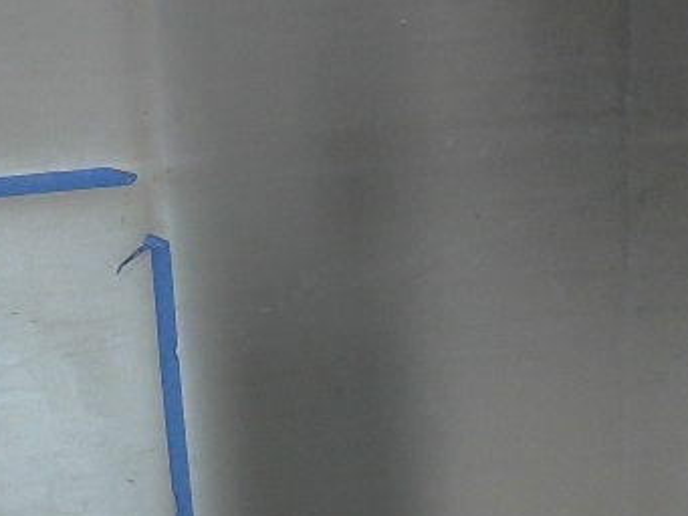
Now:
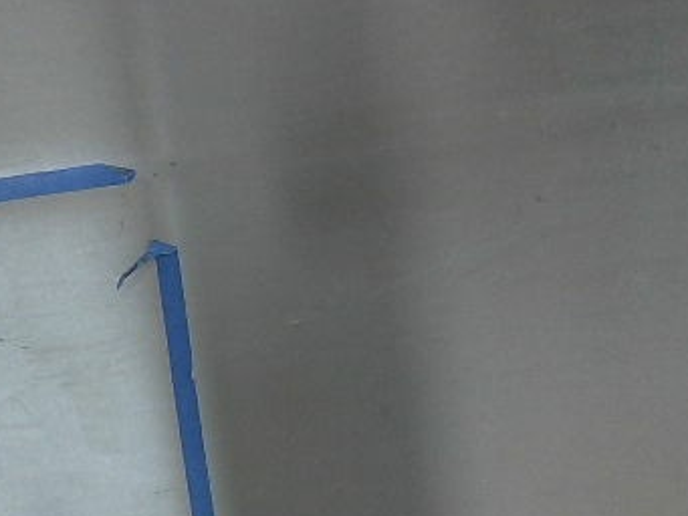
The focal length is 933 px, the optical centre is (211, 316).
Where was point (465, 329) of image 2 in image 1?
[409, 323]
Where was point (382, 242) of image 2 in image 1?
[343, 246]
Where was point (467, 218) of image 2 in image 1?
[415, 229]
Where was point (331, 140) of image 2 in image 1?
[304, 157]
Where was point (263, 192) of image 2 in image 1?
[244, 198]
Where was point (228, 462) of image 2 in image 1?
[204, 428]
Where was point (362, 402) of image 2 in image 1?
[320, 381]
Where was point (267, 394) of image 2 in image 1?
[239, 370]
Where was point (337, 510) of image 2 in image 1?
[295, 474]
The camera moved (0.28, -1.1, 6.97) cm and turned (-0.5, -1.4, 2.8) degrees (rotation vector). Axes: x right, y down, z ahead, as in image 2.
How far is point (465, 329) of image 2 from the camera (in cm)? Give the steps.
Match in image 1: (409, 323)
Lens distortion: small
Without the rotation = (409, 323) rotated by (0.5, 1.4, -2.8) degrees = (433, 305)
Shift in x = 433 - 465 = -32 px
Pixels from centre = 433 - 211 = 222 px
Depth = (focal length * move right - pixels from centre * move ahead) / shift = (933 * 0.28 - 222 * 6.97) / (-32) = (261.24 - 1547.34) / (-32) = -1286.1 / (-32) = 40.2 cm
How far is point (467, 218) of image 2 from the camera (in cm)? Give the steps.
Match in image 1: (415, 229)
Lens distortion: small
Without the rotation = (415, 229) rotated by (0.5, 1.4, -2.8) degrees = (434, 210)
Shift in x = 434 - 467 = -33 px
Pixels from centre = 434 - 211 = 223 px
Depth = (focal length * move right - pixels from centre * move ahead) / shift = (933 * 0.28 - 223 * 6.97) / (-33) = (261.24 - 1554.31) / (-33) = -1293.07 / (-33) = 39.2 cm
